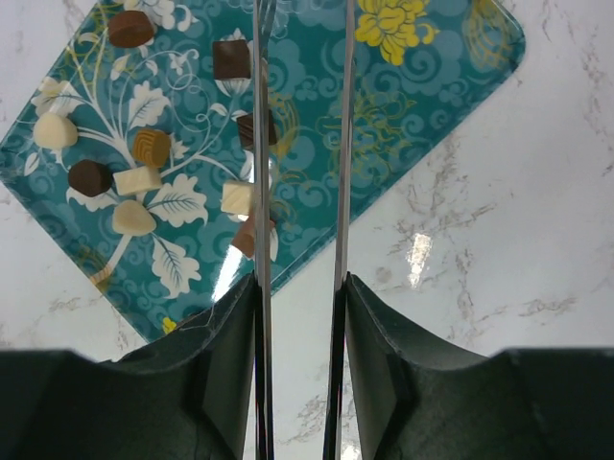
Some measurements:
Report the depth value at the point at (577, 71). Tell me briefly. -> Seen from the camera, the point at (577, 71) lies at a depth of 25.2 cm.
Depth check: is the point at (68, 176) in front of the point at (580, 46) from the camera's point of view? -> nope
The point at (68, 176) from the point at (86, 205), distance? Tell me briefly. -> Taking depth into account, the point at (68, 176) and the point at (86, 205) are 3.2 cm apart.
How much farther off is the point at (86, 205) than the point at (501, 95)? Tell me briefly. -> The difference in camera distance, the point at (86, 205) minus the point at (501, 95), is 7.5 cm.
